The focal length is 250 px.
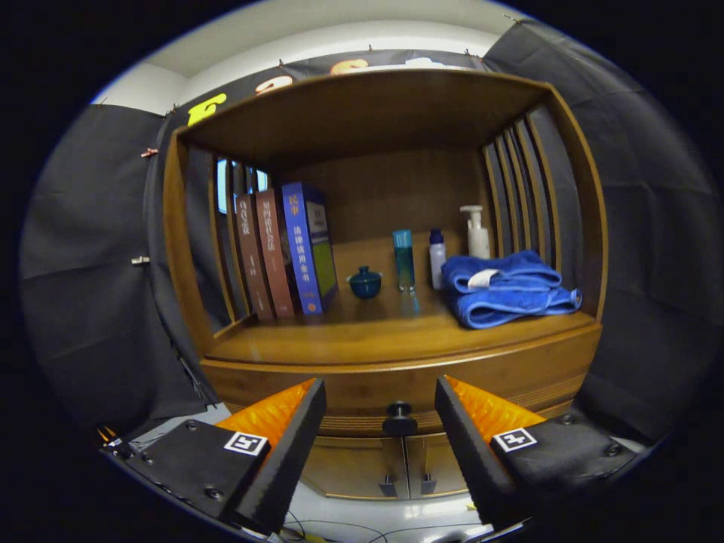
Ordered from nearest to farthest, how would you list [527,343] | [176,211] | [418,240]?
[527,343] < [176,211] < [418,240]

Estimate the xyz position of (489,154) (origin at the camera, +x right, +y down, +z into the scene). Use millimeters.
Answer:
(305, -336, 482)

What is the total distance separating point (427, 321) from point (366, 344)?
3.92 inches

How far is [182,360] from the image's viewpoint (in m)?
0.949

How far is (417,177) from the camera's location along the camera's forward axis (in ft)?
1.804

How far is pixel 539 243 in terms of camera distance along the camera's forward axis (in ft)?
1.125

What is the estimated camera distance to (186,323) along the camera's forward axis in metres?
0.266

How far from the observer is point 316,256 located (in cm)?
46.5

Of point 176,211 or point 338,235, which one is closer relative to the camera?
point 176,211

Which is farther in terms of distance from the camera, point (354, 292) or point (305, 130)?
point (354, 292)

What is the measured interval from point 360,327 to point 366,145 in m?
0.435

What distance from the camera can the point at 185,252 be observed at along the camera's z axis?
0.900 ft

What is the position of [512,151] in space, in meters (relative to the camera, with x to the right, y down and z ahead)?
(0.291, -0.279, 0.368)

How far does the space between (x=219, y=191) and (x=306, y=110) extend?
23.7cm

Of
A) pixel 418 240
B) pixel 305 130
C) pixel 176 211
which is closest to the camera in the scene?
pixel 176 211

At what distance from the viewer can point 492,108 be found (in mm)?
283

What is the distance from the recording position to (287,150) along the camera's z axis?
439 mm

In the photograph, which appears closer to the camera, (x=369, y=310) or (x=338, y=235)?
(x=369, y=310)

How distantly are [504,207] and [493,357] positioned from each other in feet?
1.406

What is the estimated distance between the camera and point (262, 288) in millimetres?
431

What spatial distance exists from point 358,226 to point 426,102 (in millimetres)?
362

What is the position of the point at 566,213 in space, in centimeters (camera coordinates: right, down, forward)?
(32.6, -11.4, 28.8)

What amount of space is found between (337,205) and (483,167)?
1.276 feet
